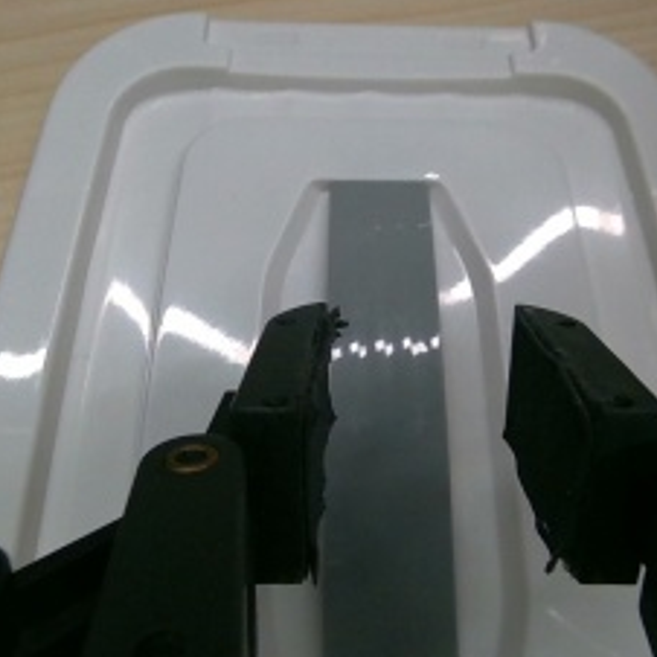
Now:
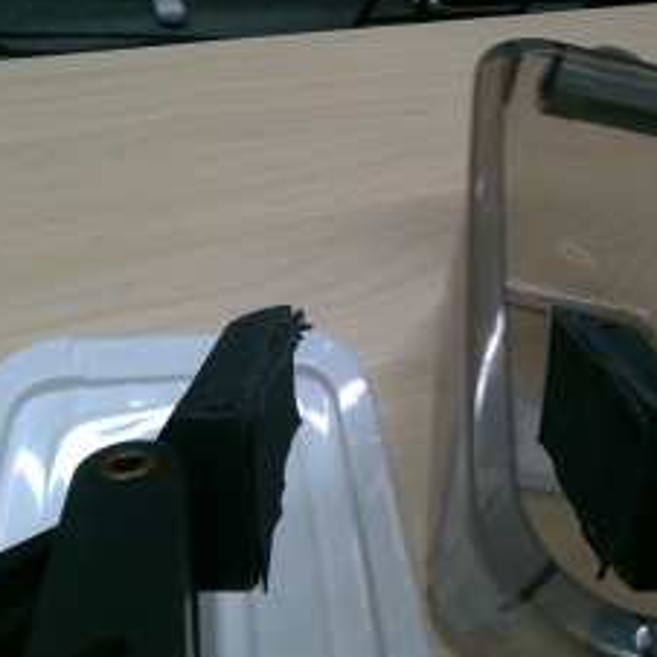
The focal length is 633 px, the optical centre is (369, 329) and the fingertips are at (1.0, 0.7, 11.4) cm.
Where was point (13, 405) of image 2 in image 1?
[119, 105]
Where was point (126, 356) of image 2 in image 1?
[289, 46]
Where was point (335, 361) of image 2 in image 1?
[626, 80]
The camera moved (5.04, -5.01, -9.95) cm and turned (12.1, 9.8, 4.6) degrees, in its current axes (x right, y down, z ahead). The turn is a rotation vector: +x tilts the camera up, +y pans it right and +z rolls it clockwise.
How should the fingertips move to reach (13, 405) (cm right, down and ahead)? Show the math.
In image 1: (119, 105)
Lens distortion: small
With the camera's turn undone = (119, 105) rotated by (-12.1, -9.8, -4.6) degrees = (-13, 260)
Shift in y = 260 − 405 = -145 px
Pixels from centre = 260 − 329 = -69 px
Depth = (focal length × move down − pixels from centre × move ahead) ÷ shift = (633 × (-5.01) − (-69) × (-9.95)) ÷ (-145) = (-3171.33 − 686.55) ÷ (-145) = -3857.88 ÷ (-145) = 26.6 cm
Right of the camera = (x − centre x) × depth ÷ focal length = (13 − 369) × 26.6 ÷ 633 = -15.0 cm
Down from the camera = (y − centre y) × depth ÷ focal length = (405 − 329) × 26.6 ÷ 633 = 3.2 cm
Offset = (right, down, depth) − fingertips = (-15.0, 3.2, 26.6) − (1.0, 0.7, 11.4) = (-16.0, 2.5, 15.2) cm
If I closed now, would that point be between the fingertips? no
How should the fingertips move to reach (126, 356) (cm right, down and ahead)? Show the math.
In image 1: (289, 46)
Lens distortion: small
With the camera's turn undone = (289, 46) rotated by (-12.1, -9.8, -4.6) degrees = (168, 198)
Shift in y = 198 − 356 = -158 px
Pixels from centre = 198 − 329 = -131 px
Depth = (focal length × move down − pixels from centre × move ahead) ÷ shift = (633 × (-5.01) − (-131) × (-9.95)) ÷ (-158) = (-3171.33 − 1303.45) ÷ (-158) = -4474.78 ÷ (-158) = 28.3 cm
Right of the camera = (x − centre x) × depth ÷ focal length = (126 − 369) × 28.3 ÷ 633 = -10.9 cm
Down from the camera = (y − centre y) × depth ÷ focal length = (356 − 329) × 28.3 ÷ 633 = 1.2 cm
Offset = (right, down, depth) − fingertips = (-10.9, 1.2, 28.3) − (1.0, 0.7, 11.4) = (-11.9, 0.5, 16.9) cm
If I closed now, would that point be between the fingertips? no
